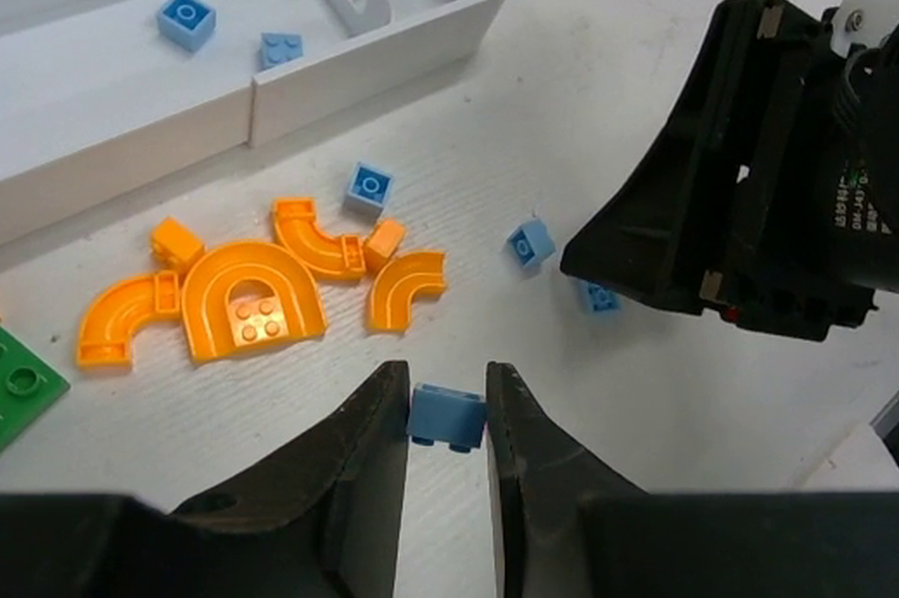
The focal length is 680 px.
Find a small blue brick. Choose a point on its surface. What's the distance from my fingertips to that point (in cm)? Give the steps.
Where the fingertips would meet: pixel (457, 377), depth ≈ 14.9 cm
Small blue brick: pixel (187, 21), depth ≈ 26.2 cm
Ahead = object depth - fingertip depth = 26.2 - 14.9 = 11.3 cm
Right of the fingertips ≈ -11.0 cm
Down from the fingertips ≈ -12.6 cm
Distance = √(ahead² + right² + down²) = √(11.3² + (-11.0)² + (-12.6)²) = 20.2 cm
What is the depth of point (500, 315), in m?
0.286
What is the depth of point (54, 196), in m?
0.220
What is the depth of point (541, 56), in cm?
34.3
